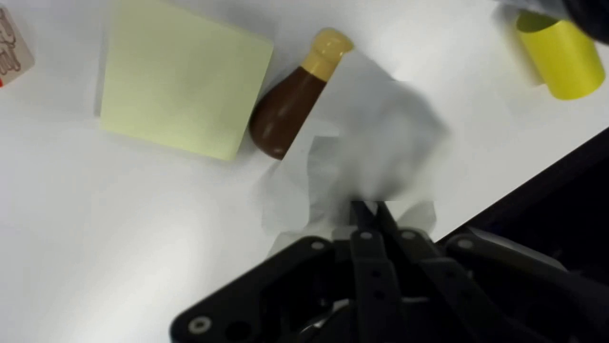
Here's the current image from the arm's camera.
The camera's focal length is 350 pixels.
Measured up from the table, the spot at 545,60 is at 2.1cm.
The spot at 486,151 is 0.0cm above the table.
